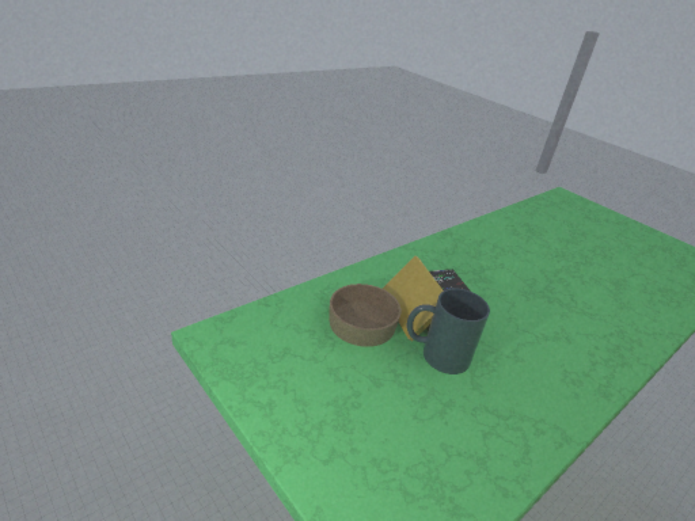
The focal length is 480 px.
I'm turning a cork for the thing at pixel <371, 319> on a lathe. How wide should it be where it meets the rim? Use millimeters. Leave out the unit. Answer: 111
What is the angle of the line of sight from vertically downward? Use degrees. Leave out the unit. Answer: 56
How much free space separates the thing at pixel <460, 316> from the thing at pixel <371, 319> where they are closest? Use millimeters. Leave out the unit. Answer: 22
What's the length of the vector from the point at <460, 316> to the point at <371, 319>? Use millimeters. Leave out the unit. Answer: 151
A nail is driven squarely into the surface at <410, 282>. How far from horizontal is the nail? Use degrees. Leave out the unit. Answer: 37
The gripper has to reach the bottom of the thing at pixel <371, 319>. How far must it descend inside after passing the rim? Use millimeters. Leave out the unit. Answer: 36
